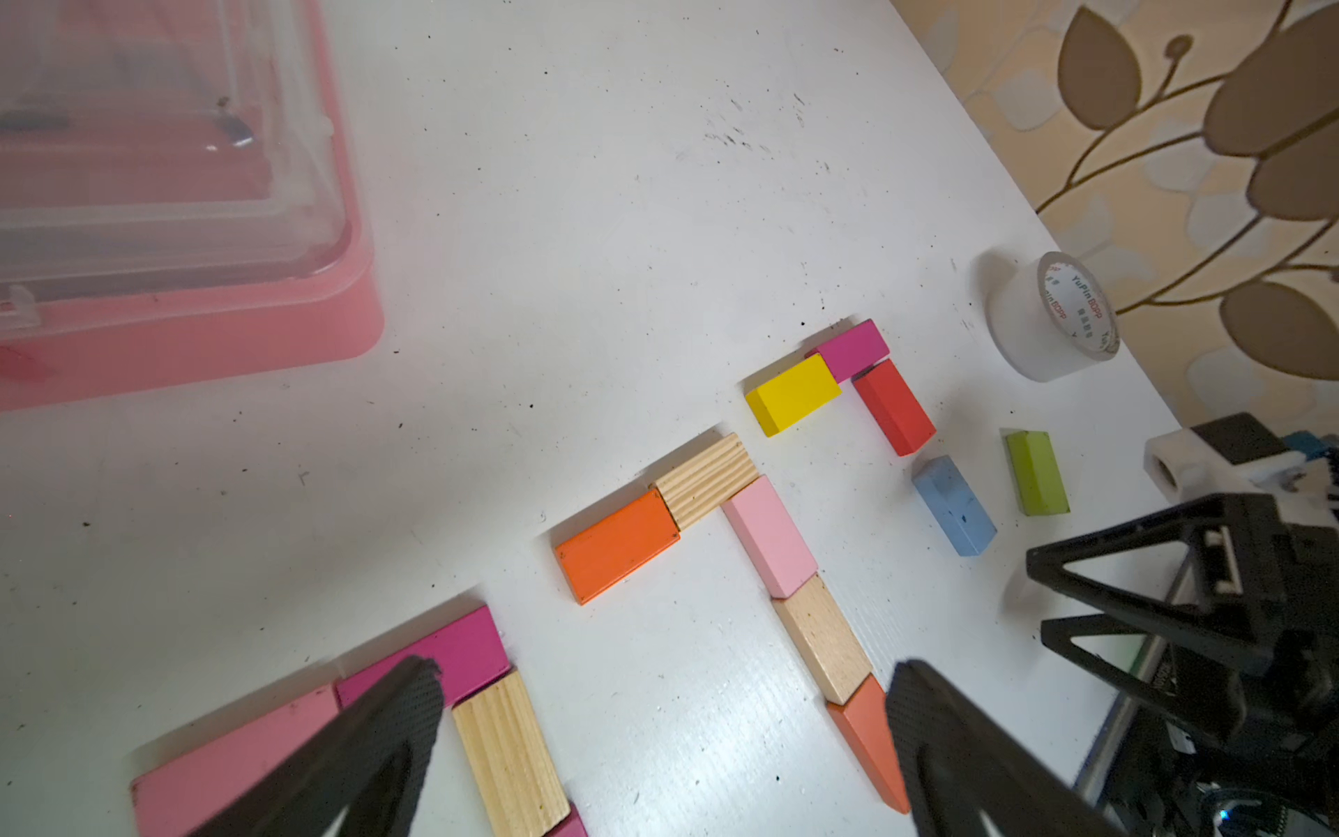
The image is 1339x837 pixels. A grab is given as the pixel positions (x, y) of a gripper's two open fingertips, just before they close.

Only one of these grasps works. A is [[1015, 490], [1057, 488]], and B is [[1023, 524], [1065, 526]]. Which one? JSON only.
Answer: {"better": "A", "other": "slips"}

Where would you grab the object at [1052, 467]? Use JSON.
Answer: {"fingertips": [[1020, 423], [1044, 528]]}

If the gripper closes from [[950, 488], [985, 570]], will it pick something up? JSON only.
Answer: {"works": false, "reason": "finger_hits_object"}

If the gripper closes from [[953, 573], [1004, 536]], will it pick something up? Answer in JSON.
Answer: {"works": false, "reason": "slips"}

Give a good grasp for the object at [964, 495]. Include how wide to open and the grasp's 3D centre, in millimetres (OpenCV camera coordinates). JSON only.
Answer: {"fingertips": [[918, 531], [982, 481]], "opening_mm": 79, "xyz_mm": [202, 58, 331]}

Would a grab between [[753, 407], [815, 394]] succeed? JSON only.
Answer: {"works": false, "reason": "too_narrow"}

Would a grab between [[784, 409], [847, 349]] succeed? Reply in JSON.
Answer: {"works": false, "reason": "too_narrow"}

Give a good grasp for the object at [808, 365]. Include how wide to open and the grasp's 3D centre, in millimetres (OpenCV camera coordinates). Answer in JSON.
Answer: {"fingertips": [[796, 342], [840, 411]], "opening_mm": 54, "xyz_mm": [104, -27, 324]}

